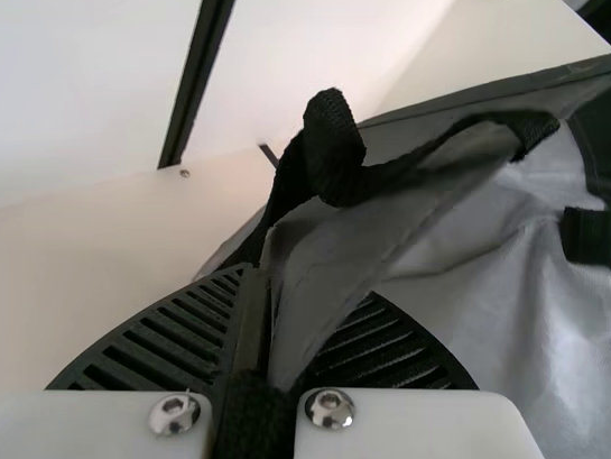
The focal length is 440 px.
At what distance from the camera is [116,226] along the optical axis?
579 mm

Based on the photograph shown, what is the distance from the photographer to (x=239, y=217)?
0.671 metres

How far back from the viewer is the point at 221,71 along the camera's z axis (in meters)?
0.563

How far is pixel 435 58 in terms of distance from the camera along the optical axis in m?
0.833

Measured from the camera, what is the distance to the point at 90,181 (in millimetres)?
578

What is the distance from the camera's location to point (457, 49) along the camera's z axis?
0.802 m

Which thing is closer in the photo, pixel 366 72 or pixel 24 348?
pixel 24 348

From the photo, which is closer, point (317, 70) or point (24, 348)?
point (24, 348)

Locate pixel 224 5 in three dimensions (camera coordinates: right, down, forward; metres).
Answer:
(-0.089, -0.247, 0.483)

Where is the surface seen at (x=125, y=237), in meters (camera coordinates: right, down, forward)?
(-0.237, 0.010, 0.575)

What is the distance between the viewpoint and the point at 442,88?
837 millimetres

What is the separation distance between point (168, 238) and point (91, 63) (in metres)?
0.242

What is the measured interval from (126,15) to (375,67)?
495 mm

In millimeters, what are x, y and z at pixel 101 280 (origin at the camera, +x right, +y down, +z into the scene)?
(-248, 61, 531)

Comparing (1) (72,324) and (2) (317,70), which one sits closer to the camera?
(1) (72,324)

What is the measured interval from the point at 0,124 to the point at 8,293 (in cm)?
18.2

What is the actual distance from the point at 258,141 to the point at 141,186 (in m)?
0.222

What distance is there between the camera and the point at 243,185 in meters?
0.712

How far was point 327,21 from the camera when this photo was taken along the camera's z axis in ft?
2.027

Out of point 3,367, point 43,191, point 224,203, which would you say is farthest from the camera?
point 224,203

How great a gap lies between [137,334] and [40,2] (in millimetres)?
394

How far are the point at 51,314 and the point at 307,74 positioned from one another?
0.488 meters

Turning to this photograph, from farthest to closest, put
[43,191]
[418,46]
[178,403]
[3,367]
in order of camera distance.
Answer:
[418,46] > [43,191] > [3,367] > [178,403]
